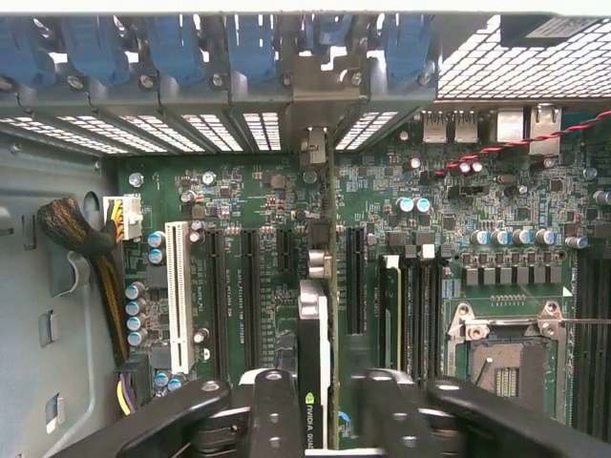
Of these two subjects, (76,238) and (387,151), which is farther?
(387,151)

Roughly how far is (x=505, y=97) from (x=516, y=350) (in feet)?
0.494

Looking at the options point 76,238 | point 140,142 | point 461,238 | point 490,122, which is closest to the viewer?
point 76,238

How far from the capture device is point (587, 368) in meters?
0.234

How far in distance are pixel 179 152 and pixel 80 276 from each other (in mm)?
80

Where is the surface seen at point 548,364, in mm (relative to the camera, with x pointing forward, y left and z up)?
(233, -153, -82)

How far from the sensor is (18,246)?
14.6 centimetres

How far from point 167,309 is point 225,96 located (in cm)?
15.1

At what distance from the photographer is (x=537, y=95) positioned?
182 mm

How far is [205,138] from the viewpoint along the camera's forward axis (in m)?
0.167

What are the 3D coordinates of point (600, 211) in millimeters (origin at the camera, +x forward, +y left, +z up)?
(229, -182, 14)

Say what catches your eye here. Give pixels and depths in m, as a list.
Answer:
- gpu [314,334]: 0.151 m
- processor socket [506,359]: 0.230 m
- green motherboard [248,191]: 0.219 m

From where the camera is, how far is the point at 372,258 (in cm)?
22.5

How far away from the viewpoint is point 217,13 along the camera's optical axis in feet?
0.234

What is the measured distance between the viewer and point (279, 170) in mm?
219

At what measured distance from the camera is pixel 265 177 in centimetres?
21.9

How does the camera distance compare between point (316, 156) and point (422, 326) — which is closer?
point (316, 156)

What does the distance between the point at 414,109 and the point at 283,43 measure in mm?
47
